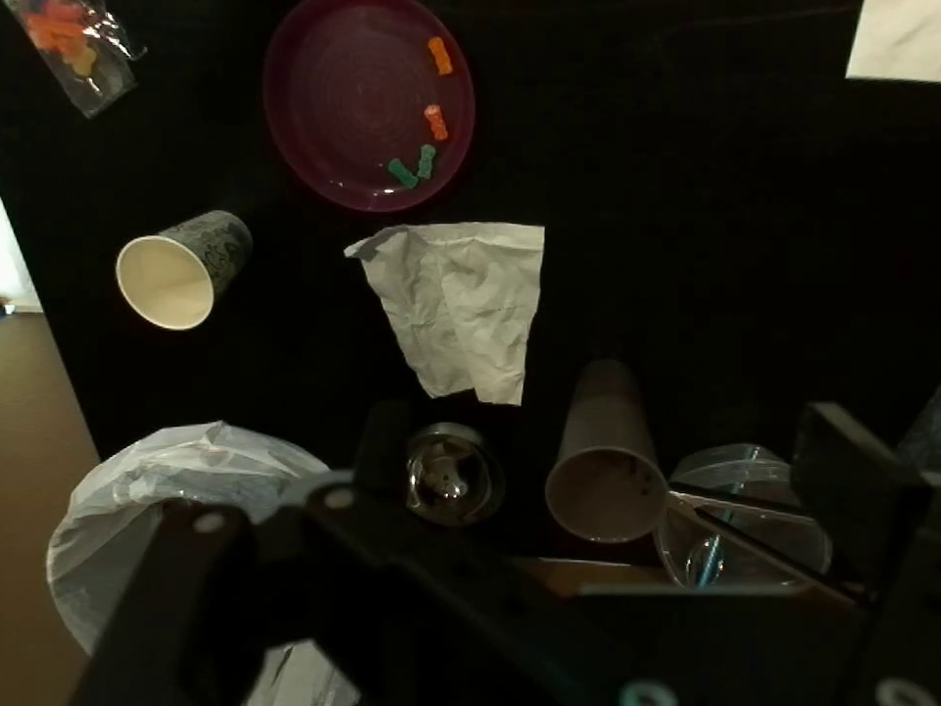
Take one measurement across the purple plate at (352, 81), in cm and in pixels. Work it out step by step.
Real size ~ 18.4 cm
Edges: (265, 105), (473, 105)
Size in the image = 473 - 265 = 208 px
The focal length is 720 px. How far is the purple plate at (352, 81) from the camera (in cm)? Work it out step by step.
Distance = focal length * real size / size in the image = 720 * 18.4 / 208 = 63.7 cm
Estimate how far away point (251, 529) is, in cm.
10.8
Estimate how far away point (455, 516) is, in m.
0.776
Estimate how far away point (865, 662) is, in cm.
7.3
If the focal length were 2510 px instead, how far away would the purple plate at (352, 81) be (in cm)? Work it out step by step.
Distance = focal length * real size / size in the image = 2510 * 18.4 / 208 = 222.0 cm
